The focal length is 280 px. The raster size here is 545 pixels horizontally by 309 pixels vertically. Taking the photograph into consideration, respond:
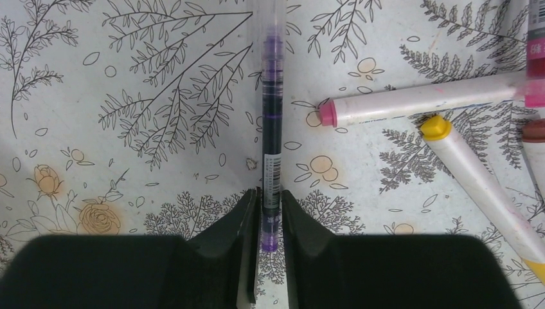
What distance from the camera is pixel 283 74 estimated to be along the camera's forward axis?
132mm

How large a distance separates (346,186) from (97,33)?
5.83 inches

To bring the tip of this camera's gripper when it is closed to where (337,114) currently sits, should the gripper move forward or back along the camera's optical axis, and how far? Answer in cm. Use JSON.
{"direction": "back", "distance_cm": 2.5}

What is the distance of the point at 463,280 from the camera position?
31 mm

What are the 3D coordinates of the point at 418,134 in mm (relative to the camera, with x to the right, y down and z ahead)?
(70, -11, 134)

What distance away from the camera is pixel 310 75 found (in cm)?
13.1

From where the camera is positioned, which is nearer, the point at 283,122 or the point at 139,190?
the point at 283,122

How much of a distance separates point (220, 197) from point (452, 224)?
0.13 m

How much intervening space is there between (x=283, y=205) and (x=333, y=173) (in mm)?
40

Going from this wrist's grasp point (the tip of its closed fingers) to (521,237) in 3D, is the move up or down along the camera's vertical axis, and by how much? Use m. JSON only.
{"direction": "down", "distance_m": 0.021}

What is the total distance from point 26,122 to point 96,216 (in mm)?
66

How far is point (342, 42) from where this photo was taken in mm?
125

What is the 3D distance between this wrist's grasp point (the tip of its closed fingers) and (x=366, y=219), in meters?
0.06

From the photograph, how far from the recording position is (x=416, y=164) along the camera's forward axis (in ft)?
0.46

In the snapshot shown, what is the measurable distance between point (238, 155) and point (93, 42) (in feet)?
0.30

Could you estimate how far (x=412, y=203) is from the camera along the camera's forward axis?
0.477ft

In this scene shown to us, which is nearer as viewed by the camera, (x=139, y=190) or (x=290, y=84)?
(x=290, y=84)

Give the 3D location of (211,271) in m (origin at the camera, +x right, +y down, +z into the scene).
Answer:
(-0.011, 0.019, 0.047)

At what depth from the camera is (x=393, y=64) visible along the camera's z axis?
0.12m

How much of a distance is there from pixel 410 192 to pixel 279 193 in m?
0.07

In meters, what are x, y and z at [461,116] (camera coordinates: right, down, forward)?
(0.088, -0.019, 0.129)

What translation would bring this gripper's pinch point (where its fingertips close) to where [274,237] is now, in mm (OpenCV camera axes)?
(2, 26, 4)

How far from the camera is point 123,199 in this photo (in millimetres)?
166

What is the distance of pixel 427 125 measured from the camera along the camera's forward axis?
126mm
